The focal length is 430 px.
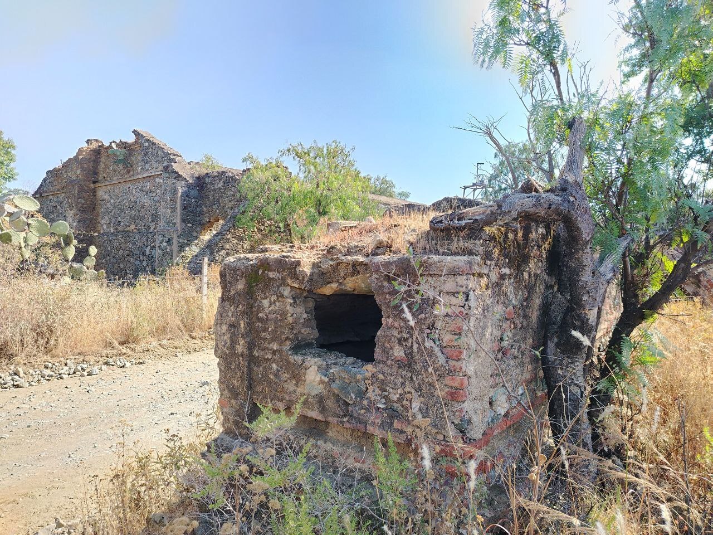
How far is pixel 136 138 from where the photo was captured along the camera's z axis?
1662cm

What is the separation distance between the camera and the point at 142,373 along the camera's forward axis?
6.97 meters

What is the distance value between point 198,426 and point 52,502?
4.36 feet

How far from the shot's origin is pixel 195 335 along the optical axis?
28.7 ft

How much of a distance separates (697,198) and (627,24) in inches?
80.5

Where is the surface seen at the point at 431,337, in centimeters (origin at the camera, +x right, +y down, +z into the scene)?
(46, 43, 264)

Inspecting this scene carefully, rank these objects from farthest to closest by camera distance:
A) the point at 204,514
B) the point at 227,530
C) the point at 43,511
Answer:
the point at 43,511 > the point at 204,514 > the point at 227,530

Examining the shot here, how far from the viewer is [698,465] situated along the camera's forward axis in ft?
10.7

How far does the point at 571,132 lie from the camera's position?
12.4 ft

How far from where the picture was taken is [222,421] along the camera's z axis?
3.77m

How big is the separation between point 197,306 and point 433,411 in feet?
25.1

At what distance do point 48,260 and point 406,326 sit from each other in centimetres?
1151

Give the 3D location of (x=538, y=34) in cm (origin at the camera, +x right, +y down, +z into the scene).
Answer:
(193, -246, 455)

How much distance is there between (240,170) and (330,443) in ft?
44.9

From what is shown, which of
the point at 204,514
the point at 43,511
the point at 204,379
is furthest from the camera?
the point at 204,379

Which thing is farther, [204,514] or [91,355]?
[91,355]

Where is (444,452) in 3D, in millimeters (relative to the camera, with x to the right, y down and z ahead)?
(521, 1099, 2557)

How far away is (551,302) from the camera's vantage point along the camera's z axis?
3566 mm

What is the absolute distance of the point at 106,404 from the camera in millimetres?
5734

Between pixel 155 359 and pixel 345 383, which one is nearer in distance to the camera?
pixel 345 383

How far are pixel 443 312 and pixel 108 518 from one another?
2.74 metres

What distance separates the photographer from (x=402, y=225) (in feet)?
12.0

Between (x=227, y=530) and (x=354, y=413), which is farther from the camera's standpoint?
(x=354, y=413)
